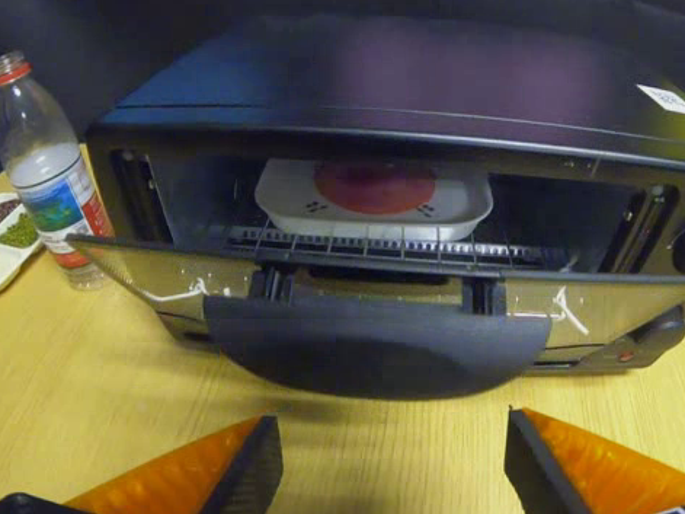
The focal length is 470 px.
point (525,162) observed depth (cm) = 15.0
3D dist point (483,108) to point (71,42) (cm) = 68.4
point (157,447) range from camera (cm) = 23.7
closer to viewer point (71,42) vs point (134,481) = point (134,481)
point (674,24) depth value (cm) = 47.3
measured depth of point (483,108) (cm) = 17.1
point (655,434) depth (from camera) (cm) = 22.8
